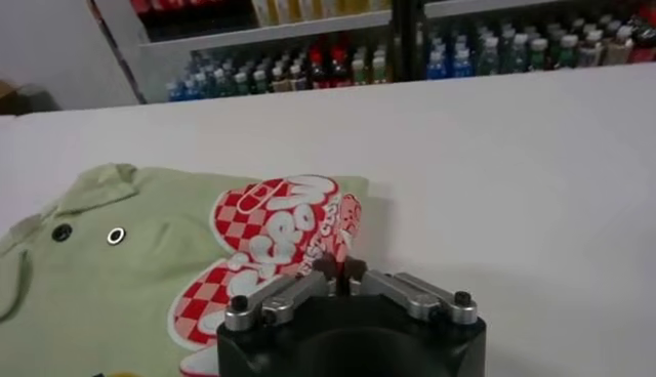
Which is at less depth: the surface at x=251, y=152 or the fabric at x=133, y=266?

The fabric at x=133, y=266.

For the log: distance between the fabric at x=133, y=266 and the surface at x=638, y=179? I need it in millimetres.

Roughly 386mm.

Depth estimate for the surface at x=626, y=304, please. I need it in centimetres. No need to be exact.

Roughly 18cm.

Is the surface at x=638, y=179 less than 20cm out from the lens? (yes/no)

No.

